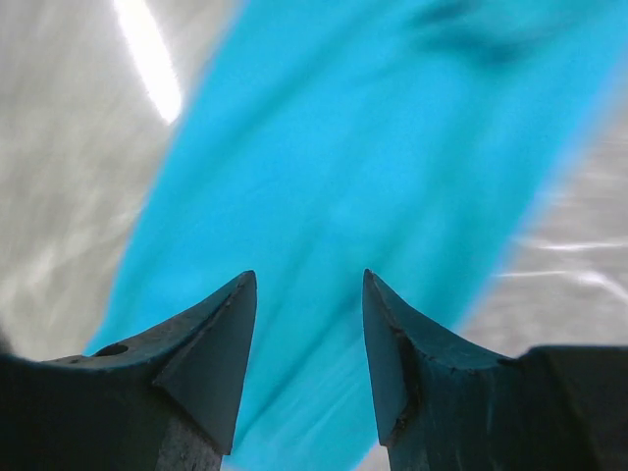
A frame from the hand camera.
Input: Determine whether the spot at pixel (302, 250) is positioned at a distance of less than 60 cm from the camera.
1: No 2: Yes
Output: 2: Yes
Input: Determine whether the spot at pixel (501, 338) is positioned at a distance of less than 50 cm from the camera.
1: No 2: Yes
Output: 2: Yes
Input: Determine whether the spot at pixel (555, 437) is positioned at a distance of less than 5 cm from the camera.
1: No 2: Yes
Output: 2: Yes
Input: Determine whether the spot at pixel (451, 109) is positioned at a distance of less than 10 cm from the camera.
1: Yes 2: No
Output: 2: No
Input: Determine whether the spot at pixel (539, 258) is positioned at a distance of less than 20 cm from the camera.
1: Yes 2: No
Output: 2: No
